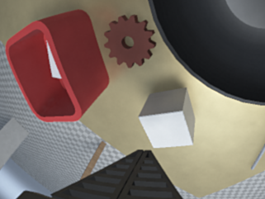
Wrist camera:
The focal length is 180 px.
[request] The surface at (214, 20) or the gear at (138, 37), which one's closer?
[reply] the surface at (214, 20)
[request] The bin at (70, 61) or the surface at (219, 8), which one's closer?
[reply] the surface at (219, 8)
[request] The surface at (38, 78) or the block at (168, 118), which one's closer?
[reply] the block at (168, 118)
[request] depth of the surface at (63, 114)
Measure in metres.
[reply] 0.193 m
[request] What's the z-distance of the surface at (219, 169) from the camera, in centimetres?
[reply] 24.7 cm
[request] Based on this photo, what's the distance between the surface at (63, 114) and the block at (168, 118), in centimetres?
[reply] 11.6 cm
